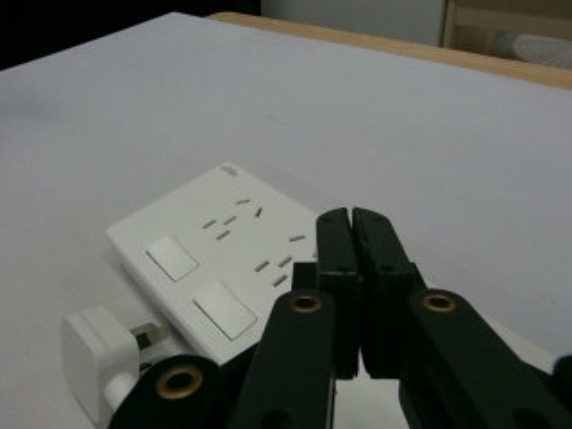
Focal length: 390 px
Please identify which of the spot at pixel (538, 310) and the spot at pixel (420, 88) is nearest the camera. the spot at pixel (538, 310)
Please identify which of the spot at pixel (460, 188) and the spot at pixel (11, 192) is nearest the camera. the spot at pixel (460, 188)
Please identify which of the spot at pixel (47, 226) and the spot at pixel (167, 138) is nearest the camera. the spot at pixel (47, 226)
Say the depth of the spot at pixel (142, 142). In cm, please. about 33.2 cm
